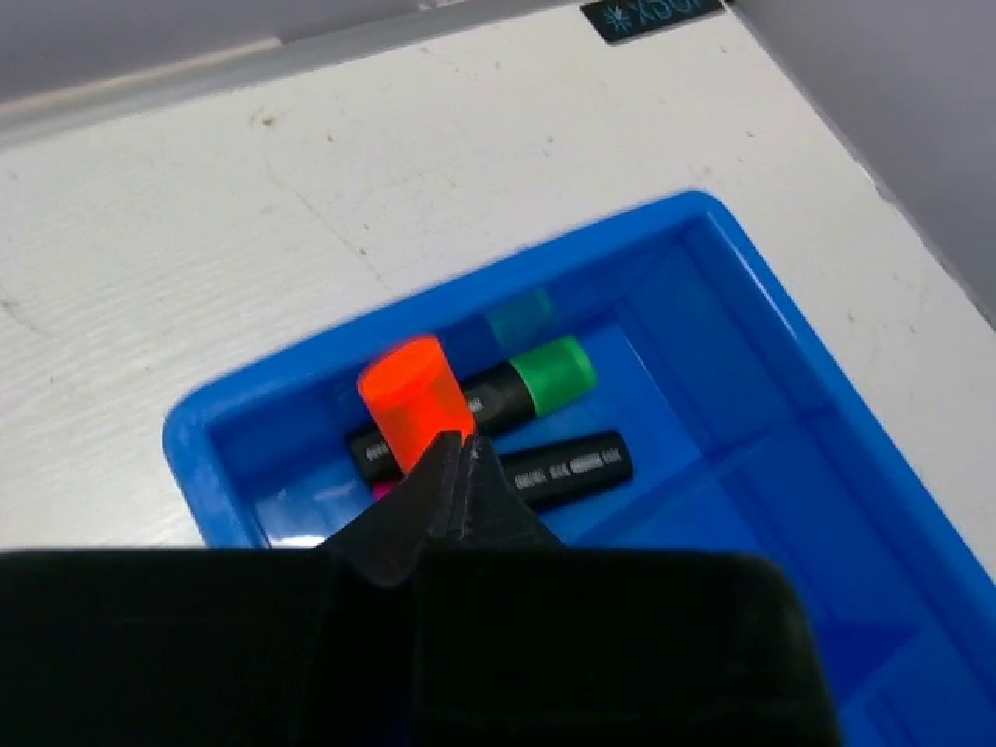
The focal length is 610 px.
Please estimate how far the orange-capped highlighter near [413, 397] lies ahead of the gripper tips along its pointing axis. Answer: 1.6 centimetres ahead.
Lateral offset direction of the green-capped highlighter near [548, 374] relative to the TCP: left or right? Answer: Right, I think.
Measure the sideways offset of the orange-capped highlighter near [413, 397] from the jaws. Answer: Looks like 1.4 centimetres to the left.
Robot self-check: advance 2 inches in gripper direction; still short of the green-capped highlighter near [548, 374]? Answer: Yes.
